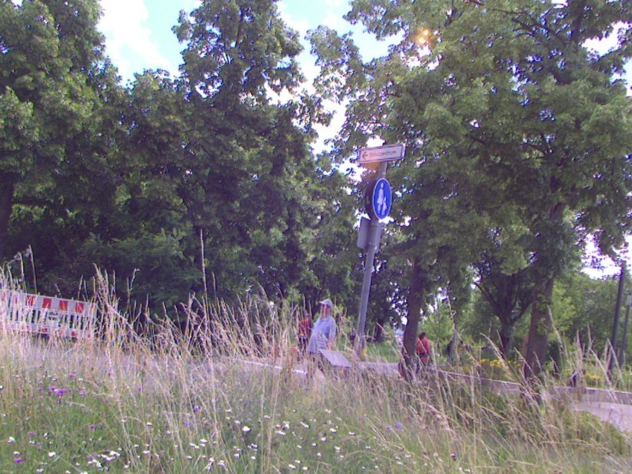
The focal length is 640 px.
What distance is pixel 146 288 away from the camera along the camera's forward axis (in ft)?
53.4

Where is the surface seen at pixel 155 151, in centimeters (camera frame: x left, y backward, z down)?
(453, -1802, -230)

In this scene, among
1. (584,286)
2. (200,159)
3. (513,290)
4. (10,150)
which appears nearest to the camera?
(10,150)

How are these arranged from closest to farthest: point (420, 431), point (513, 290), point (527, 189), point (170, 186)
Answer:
point (420, 431)
point (527, 189)
point (170, 186)
point (513, 290)

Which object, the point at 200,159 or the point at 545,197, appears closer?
the point at 545,197

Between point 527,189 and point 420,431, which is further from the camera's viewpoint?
point 527,189

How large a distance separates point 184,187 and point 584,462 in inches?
622

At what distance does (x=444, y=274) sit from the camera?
1697 cm

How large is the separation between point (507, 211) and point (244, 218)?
7.20 metres

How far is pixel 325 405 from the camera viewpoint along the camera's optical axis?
17.4 ft

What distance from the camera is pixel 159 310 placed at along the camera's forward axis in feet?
53.0

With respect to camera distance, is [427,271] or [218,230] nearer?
[427,271]

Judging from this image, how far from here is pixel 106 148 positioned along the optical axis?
17.8 m

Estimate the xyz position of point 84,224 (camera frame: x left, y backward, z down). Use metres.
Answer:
(7.37, -20.05, -0.38)

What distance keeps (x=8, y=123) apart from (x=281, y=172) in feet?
26.1

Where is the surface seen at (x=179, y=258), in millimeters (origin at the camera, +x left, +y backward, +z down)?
(3867, -17754, 581)

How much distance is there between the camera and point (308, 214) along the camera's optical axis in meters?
19.5

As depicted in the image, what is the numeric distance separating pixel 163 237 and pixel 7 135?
4.21m

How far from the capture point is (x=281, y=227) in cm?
1836

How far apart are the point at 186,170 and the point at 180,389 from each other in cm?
1287

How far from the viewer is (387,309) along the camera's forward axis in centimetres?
5058

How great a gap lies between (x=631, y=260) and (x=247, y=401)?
2464 centimetres

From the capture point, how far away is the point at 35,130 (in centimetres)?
1517
